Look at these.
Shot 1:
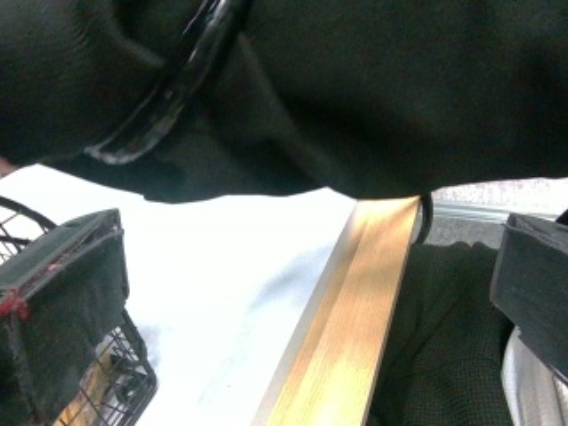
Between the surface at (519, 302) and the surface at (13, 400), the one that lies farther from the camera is the surface at (519, 302).
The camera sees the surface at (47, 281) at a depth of 6.5 centimetres.
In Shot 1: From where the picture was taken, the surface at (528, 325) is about 8.4 centimetres away.
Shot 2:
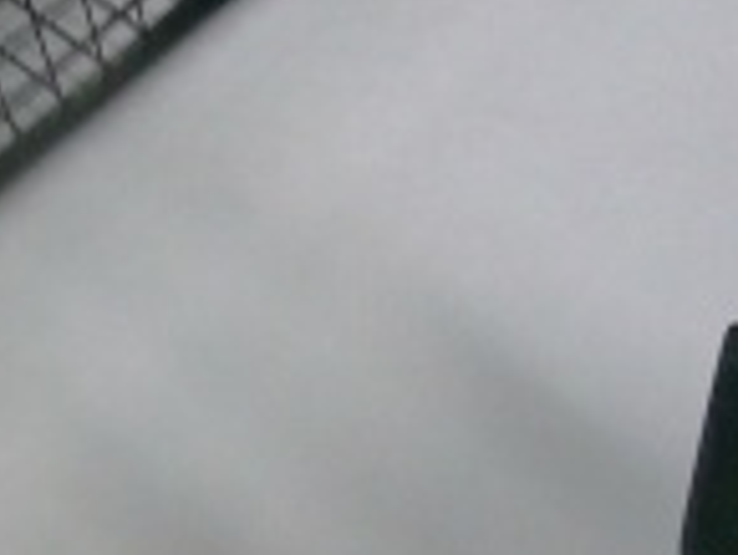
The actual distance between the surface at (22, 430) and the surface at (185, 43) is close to 10.0 centimetres.
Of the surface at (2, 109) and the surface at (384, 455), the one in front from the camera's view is the surface at (384, 455).
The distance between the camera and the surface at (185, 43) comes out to 25.6 centimetres.
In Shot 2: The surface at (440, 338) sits 22.1 centimetres from the camera.
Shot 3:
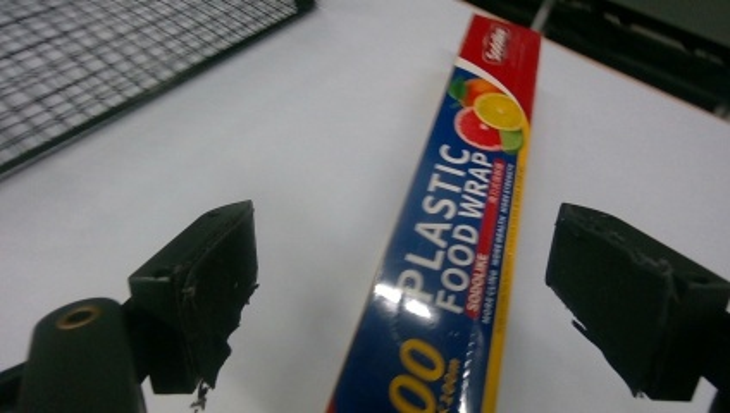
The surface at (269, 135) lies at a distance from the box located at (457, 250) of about 15.4 centimetres.
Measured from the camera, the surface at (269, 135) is 25.0 centimetres away.
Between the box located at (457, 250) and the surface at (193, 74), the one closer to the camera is the box located at (457, 250).
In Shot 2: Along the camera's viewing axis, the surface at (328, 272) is 22.7 centimetres out.
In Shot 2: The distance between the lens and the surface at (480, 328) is 22.2 centimetres.
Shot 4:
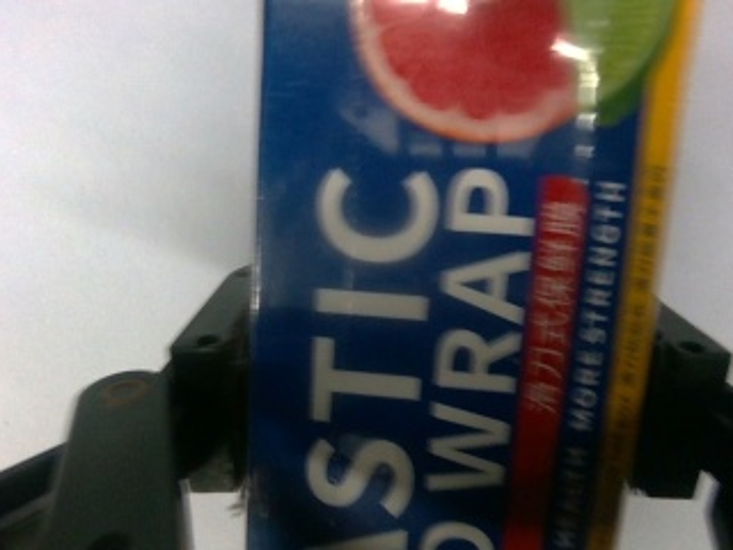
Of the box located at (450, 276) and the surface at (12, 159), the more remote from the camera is the surface at (12, 159).
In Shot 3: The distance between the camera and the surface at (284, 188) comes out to 22.7 centimetres.
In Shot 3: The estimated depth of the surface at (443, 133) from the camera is 19.5 centimetres.
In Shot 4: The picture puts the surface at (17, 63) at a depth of 11.0 centimetres.
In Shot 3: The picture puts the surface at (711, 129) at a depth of 30.8 centimetres.
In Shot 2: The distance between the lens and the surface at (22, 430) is 20.7 centimetres.
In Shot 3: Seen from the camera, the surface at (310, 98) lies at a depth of 27.4 centimetres.
